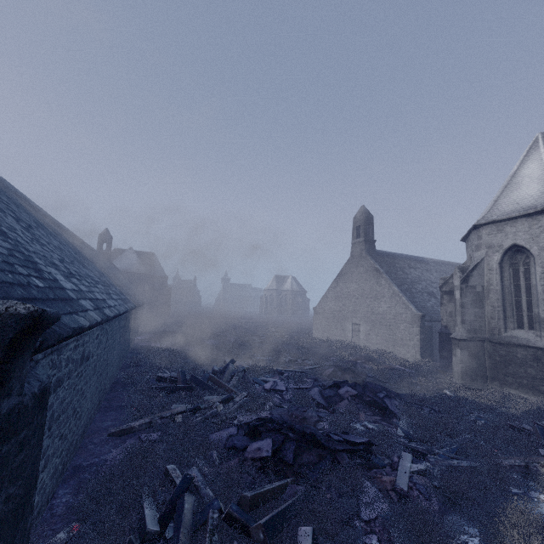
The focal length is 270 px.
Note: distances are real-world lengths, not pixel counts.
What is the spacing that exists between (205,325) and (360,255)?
2401cm

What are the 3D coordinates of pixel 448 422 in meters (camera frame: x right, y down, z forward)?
(4.83, 4.11, 7.45)

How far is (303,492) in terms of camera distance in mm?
4641

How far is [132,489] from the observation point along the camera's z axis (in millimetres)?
4430

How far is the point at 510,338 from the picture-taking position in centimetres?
1120

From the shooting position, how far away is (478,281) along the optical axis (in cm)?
1226

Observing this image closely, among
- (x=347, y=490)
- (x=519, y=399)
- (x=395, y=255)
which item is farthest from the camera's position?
(x=395, y=255)

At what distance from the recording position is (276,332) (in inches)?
1195

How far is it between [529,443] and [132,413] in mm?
10184

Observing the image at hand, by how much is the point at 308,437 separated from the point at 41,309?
17.7 ft

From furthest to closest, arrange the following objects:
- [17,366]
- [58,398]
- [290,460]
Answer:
1. [290,460]
2. [58,398]
3. [17,366]

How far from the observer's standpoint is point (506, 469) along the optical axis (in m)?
5.32

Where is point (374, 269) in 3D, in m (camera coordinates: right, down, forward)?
(8.67, -0.25, 23.03)

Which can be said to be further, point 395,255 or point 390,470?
point 395,255

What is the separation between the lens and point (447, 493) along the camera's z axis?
476 centimetres

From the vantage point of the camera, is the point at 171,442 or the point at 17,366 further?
the point at 171,442

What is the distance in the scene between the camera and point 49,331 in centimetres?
338

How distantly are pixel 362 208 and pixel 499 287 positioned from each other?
15596 mm

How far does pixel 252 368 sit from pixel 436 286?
1909cm

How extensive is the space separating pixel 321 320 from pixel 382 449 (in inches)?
930

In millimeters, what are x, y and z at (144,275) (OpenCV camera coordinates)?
(-22105, 661, 47000)

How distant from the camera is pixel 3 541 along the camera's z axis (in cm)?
218
